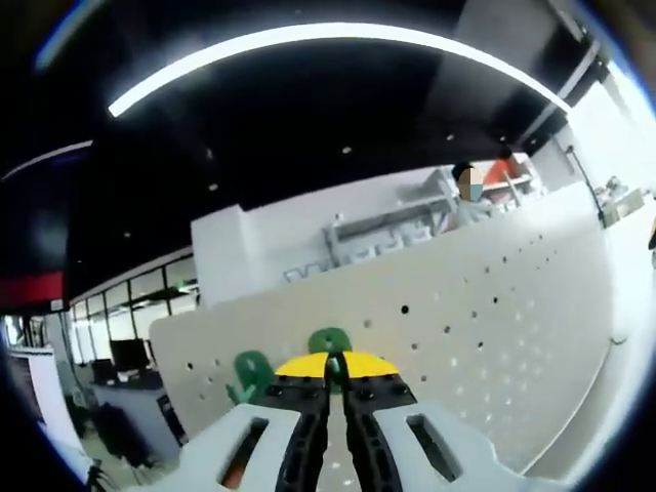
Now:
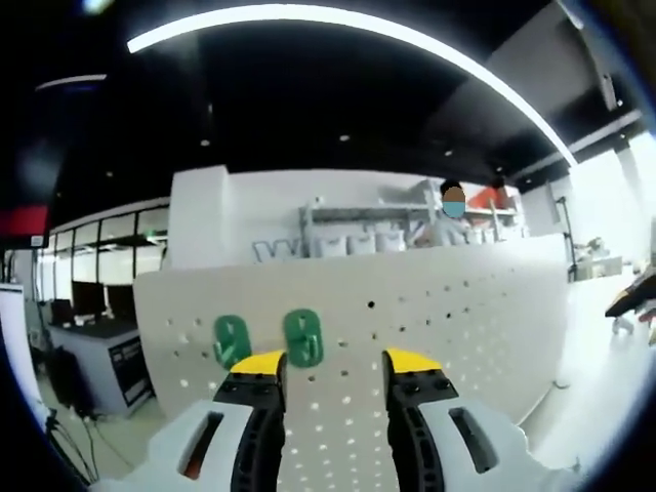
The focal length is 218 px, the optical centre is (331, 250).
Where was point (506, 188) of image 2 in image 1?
[515, 155]
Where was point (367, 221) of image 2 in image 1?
[391, 226]
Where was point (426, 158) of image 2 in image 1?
[431, 148]
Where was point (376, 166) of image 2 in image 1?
[386, 169]
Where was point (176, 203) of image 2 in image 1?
[199, 250]
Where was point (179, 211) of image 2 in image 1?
[204, 257]
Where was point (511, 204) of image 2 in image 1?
[525, 170]
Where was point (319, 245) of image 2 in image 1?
[349, 260]
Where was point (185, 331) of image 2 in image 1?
[206, 373]
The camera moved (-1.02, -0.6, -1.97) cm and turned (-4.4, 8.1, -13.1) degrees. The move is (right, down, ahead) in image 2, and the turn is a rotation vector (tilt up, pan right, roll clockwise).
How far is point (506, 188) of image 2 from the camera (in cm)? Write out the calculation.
Match in image 1: (515, 155)
Lens distortion: too large to triangulate
Depth ~ 353.9 cm
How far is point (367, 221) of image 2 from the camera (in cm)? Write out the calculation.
Match in image 1: (391, 226)
Lens distortion: small
Without the rotation = (391, 226) rotated by (4.4, -8.1, 13.1) degrees = (365, 221)
Parallax in x = 365 - 367 = -2 px, too small to triangulate
Depth ~ 285.1 cm
